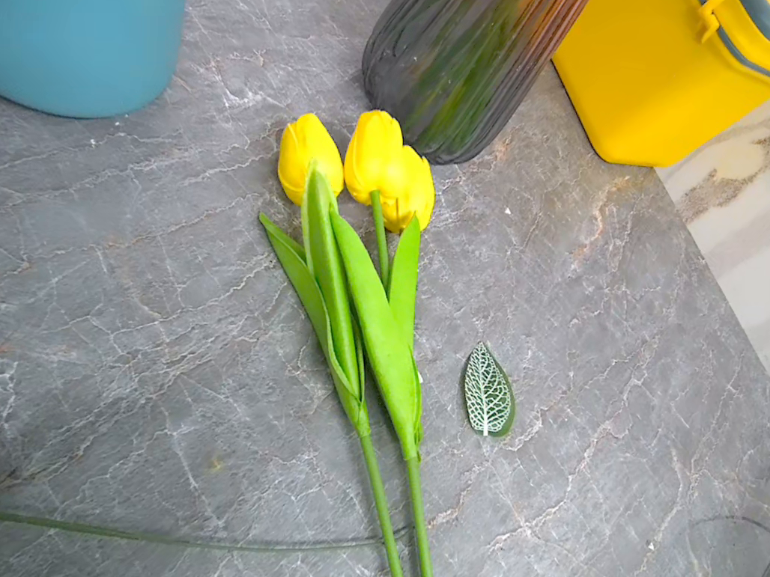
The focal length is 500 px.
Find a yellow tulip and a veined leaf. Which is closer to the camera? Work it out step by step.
Yellow tulip: at (309, 150), depth ~ 24.7 cm
Veined leaf: at (489, 400), depth ~ 28.8 cm
Compare the depths: 24.7 < 28.8
Closer: yellow tulip
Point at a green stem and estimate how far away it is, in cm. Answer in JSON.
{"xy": [364, 437], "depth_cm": 23.1}
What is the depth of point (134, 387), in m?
0.194
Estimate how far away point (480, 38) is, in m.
0.269
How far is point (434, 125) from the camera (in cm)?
30.8
